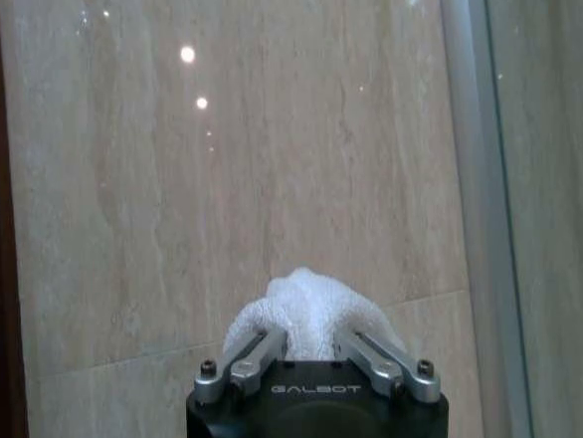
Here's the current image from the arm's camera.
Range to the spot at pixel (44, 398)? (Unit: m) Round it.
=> 0.30 m
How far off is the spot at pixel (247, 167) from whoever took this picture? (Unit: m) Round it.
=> 0.34 m
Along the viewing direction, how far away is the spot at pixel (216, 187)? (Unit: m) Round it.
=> 0.33 m
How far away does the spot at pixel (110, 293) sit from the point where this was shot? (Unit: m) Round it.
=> 0.31 m
